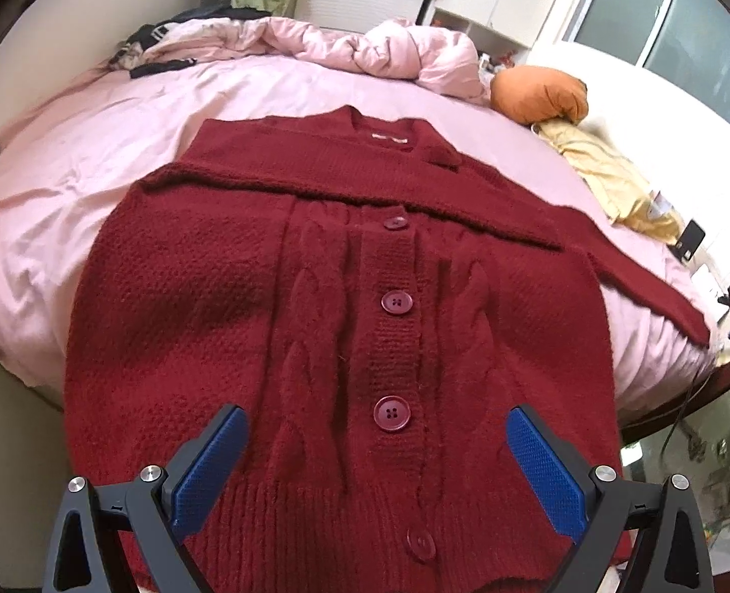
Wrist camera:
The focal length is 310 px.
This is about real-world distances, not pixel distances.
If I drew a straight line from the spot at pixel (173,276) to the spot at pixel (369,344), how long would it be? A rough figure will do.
About 15 cm.
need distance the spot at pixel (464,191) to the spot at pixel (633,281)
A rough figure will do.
About 31 cm.
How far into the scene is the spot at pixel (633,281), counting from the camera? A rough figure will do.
About 36 cm.
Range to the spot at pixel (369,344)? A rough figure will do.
About 20 cm.
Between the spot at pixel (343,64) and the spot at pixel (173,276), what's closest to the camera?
The spot at pixel (173,276).
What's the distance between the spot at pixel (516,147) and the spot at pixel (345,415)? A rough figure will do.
About 76 cm.
